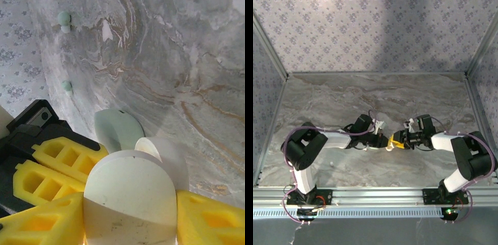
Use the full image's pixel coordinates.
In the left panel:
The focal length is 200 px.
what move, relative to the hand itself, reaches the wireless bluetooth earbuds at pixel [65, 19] 78 mm left; 83 mm up; 216 mm forward
